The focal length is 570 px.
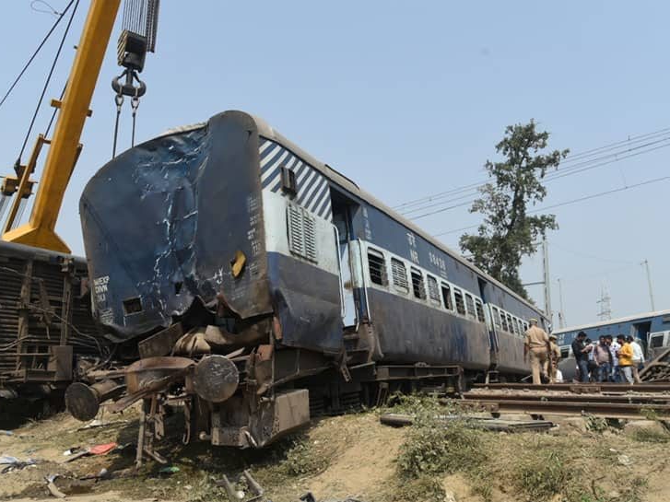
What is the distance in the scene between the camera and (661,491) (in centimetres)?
397

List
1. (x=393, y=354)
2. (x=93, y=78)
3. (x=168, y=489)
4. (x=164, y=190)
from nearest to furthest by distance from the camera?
(x=168, y=489), (x=164, y=190), (x=393, y=354), (x=93, y=78)

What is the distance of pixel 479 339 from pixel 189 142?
28.7 ft

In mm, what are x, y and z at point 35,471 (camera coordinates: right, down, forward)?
(-3378, 2485, 6405)

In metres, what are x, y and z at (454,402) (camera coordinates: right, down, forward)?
(1.64, 2.09, 7.78)

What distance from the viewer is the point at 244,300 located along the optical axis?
5446mm

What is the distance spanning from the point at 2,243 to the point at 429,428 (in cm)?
794

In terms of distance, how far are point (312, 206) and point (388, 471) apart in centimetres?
292

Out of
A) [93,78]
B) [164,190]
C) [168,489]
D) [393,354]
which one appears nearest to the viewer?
[168,489]

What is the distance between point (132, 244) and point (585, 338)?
1327 centimetres

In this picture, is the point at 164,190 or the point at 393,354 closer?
the point at 164,190

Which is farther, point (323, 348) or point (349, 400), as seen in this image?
point (349, 400)

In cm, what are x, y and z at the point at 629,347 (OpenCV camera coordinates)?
(745, 245, 1434)

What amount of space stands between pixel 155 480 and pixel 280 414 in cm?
141

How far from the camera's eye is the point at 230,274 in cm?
561

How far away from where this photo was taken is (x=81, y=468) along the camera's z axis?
6573mm

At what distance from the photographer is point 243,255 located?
5.56 metres

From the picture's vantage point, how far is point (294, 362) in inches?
229

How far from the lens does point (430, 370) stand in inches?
375

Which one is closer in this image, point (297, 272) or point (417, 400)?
point (297, 272)

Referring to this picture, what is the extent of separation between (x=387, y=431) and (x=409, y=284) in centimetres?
327

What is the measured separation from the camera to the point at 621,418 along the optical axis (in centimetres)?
664

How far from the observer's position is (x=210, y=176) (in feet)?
19.7
